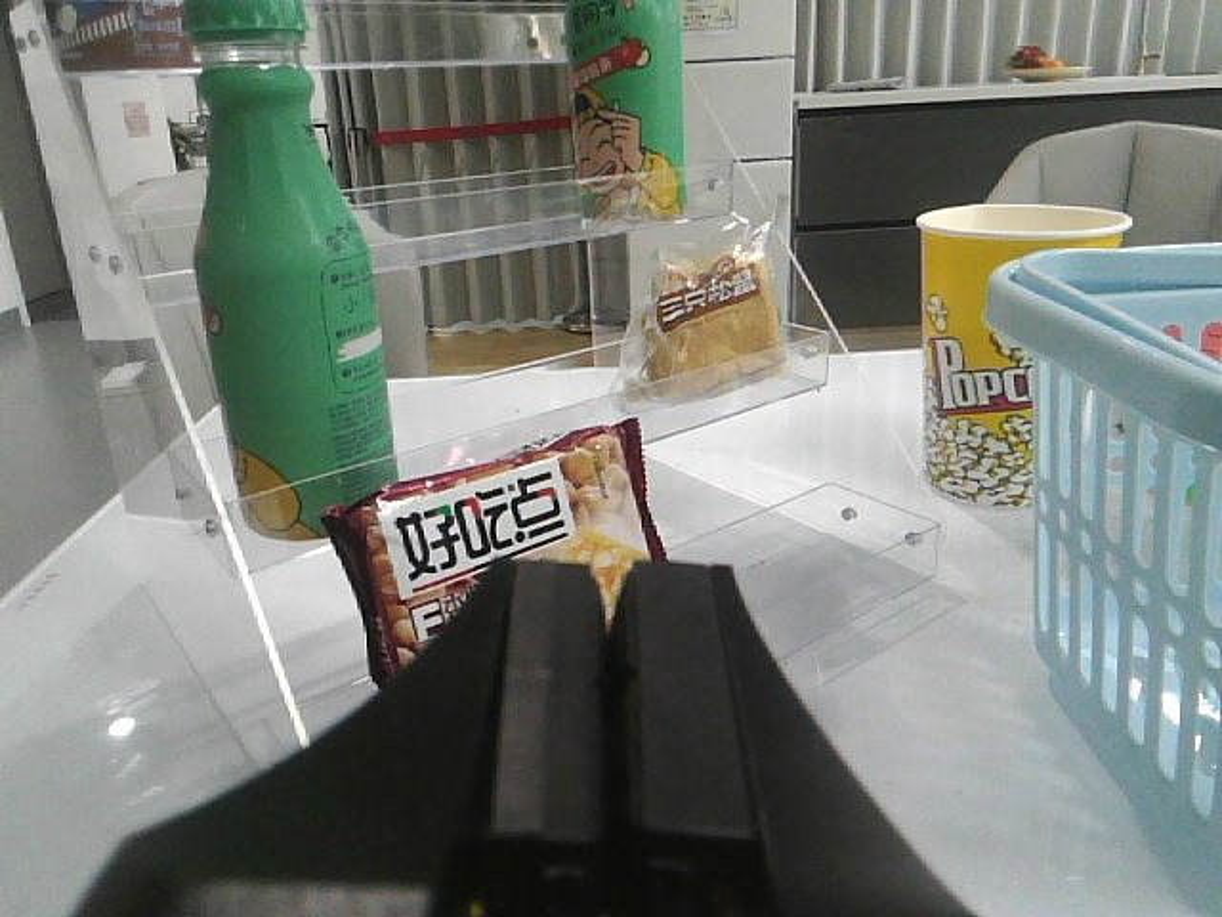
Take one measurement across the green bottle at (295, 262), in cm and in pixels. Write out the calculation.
Physical span ~ 6.5 cm
Edge pixels: (195, 276), (371, 253)
Span in pixels = sqrt((371 - 195)**2 + (276 - 253)**2) = 177 px
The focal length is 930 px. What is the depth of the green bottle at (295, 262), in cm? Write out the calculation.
Distance = focal length * physical span / span in pixels = 930 * 6.5 / 177 = 34.2 cm
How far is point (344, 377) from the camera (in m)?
0.37
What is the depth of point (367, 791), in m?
0.07
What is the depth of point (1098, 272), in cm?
41.4
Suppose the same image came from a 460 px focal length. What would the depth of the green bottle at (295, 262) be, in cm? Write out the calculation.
Distance = focal length * physical span / span in pixels = 460 * 6.5 / 177 = 16.9 cm
